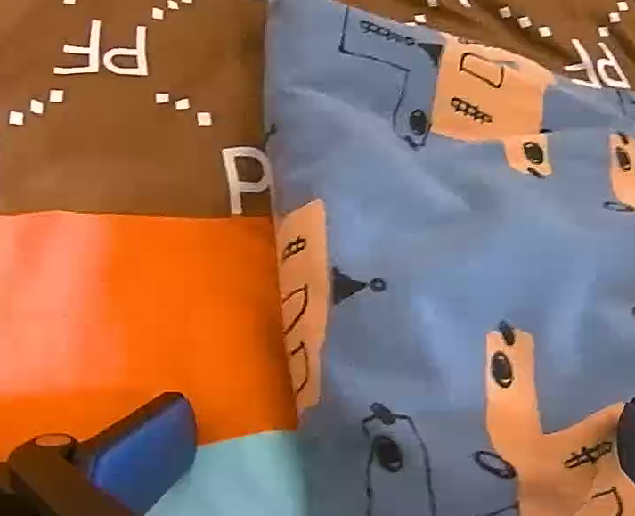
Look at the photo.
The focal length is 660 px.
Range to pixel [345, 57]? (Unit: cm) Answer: 20.0cm.
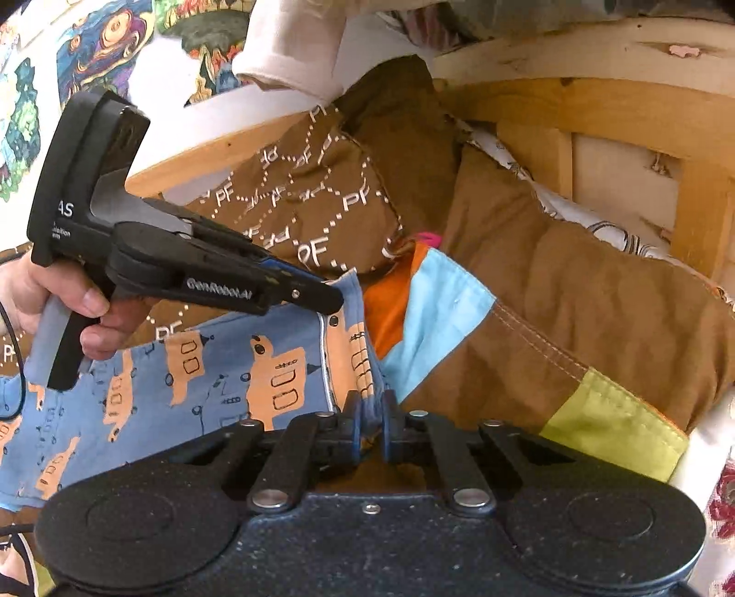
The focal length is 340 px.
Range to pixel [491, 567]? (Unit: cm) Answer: 3.8cm.
